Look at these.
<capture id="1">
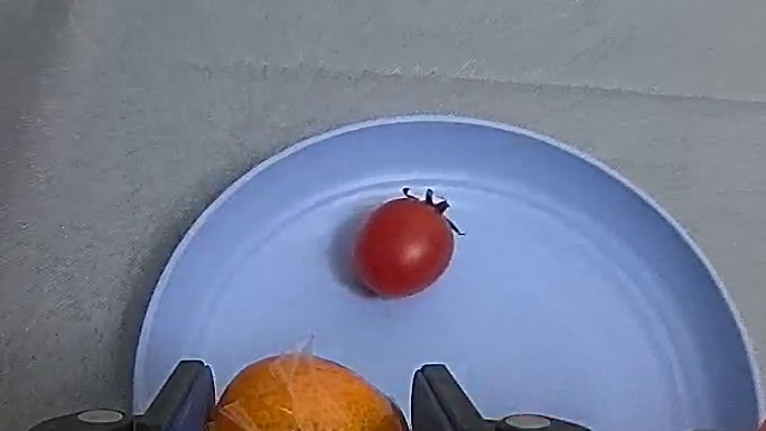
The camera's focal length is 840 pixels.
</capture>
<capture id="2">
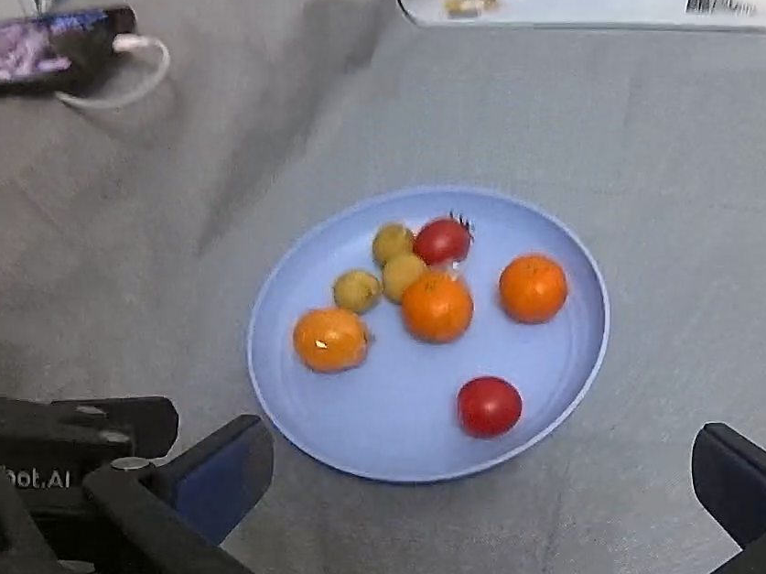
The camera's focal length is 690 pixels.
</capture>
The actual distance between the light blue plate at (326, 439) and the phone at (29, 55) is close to 0.302 m.
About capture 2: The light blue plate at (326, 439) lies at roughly 0.346 m from the camera.
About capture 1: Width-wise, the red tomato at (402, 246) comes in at 0.037 m.
